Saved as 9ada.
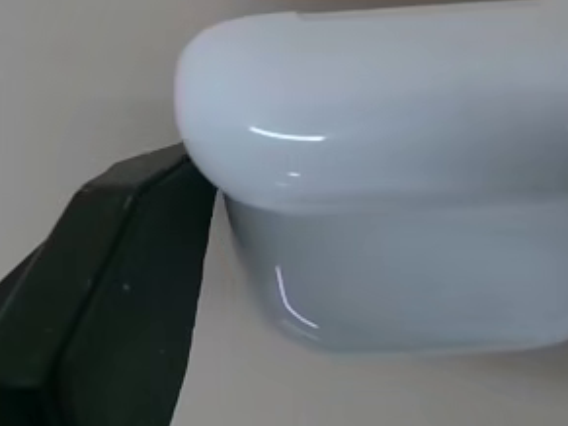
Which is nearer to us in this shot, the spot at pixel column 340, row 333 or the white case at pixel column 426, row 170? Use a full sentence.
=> Checking the spot at pixel column 340, row 333 against the white case at pixel column 426, row 170, the one with less depth is the white case at pixel column 426, row 170.
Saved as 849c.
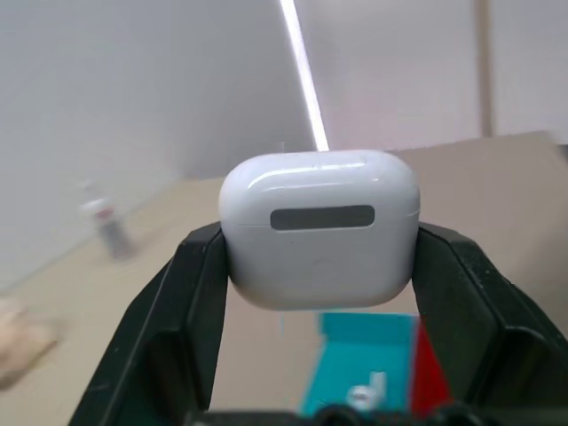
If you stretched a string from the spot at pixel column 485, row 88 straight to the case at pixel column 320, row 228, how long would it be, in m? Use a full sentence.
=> The segment joining the spot at pixel column 485, row 88 and the case at pixel column 320, row 228 has a length of 1.039m.
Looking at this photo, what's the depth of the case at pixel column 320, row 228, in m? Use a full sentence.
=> The distance between the lens and the case at pixel column 320, row 228 is 0.084m.
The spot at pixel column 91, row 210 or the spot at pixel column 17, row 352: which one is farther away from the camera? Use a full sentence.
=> Out of the spot at pixel column 91, row 210 and the spot at pixel column 17, row 352, the one further from the camera is the spot at pixel column 91, row 210.
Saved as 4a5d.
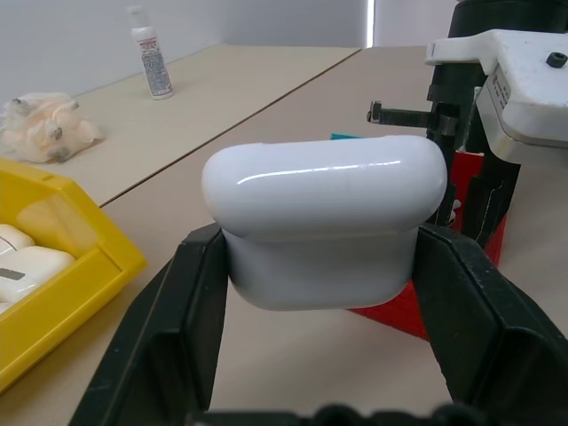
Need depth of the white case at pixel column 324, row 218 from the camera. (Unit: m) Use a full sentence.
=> The camera sees the white case at pixel column 324, row 218 at a depth of 0.074m.
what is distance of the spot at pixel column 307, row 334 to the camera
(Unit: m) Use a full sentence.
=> In camera coordinates, the spot at pixel column 307, row 334 has a depth of 0.179m.
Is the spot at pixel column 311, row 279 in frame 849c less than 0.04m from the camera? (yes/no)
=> no
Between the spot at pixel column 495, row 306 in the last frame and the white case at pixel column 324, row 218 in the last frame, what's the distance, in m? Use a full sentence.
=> A straight line from the spot at pixel column 495, row 306 in the last frame to the white case at pixel column 324, row 218 in the last frame would be 0.035m long.
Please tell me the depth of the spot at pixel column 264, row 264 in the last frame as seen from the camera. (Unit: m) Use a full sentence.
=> Relative to the camera, the spot at pixel column 264, row 264 in the last frame sits at a depth of 0.087m.
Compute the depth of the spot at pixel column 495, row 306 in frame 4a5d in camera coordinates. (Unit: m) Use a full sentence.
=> The distance between the lens and the spot at pixel column 495, row 306 in frame 4a5d is 0.062m.
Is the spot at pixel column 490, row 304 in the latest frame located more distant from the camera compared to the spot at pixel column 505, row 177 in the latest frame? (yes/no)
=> no
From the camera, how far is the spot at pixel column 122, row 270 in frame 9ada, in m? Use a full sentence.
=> From where the picture was taken, the spot at pixel column 122, row 270 in frame 9ada is about 0.073m away.
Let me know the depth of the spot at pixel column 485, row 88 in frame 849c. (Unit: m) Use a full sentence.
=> The photo places the spot at pixel column 485, row 88 in frame 849c at a depth of 0.911m.
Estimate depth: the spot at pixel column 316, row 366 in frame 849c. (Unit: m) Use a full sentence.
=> Relative to the camera, the spot at pixel column 316, row 366 in frame 849c sits at a depth of 0.253m.
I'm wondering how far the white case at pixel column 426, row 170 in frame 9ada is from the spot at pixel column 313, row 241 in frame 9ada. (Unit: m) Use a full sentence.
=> The real-world distance between the spot at pixel column 313, row 241 in frame 9ada and the white case at pixel column 426, row 170 in frame 9ada is approximately 0.021m.
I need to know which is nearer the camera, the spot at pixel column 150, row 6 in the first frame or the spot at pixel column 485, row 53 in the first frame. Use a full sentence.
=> From the camera's viewpoint, the closer of the spot at pixel column 150, row 6 in the first frame and the spot at pixel column 485, row 53 in the first frame is the spot at pixel column 485, row 53 in the first frame.
